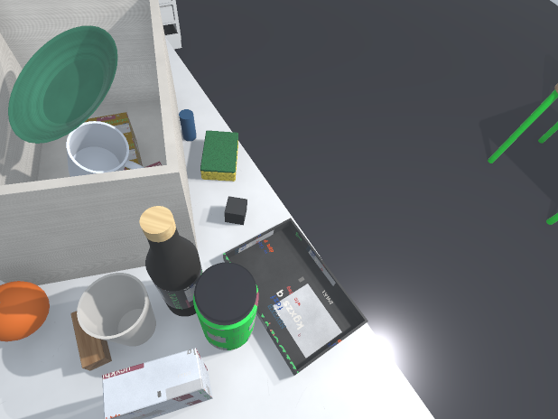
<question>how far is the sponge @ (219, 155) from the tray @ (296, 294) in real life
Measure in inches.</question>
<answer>11.0 in.</answer>
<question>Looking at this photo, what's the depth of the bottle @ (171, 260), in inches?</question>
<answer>14.1 in.</answer>
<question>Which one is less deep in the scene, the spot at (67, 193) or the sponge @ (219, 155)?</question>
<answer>The spot at (67, 193).</answer>
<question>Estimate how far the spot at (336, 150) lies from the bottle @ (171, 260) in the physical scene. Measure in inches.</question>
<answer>55.2 in.</answer>
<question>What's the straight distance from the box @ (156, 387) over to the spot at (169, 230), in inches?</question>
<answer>5.6 in.</answer>
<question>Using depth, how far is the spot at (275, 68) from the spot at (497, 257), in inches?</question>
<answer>57.3 in.</answer>
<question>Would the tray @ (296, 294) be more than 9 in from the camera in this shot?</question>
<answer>Yes.</answer>
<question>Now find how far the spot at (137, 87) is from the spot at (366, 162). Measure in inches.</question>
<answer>46.7 in.</answer>
